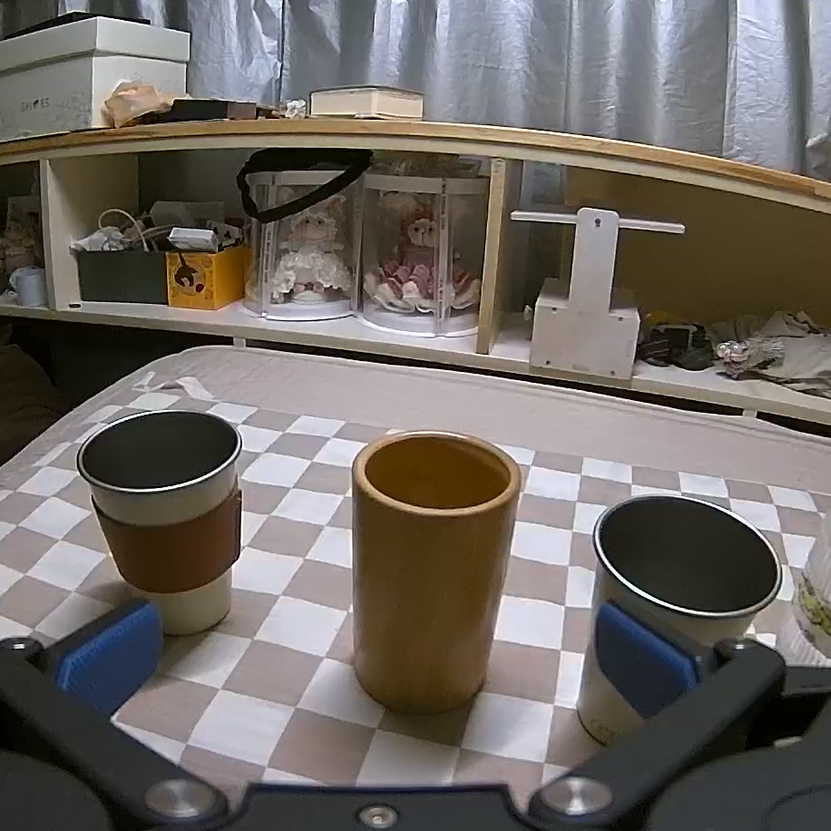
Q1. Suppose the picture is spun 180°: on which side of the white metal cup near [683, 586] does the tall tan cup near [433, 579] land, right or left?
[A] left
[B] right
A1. [B] right

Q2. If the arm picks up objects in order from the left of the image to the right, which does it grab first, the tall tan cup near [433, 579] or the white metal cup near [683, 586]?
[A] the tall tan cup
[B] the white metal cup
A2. [A] the tall tan cup

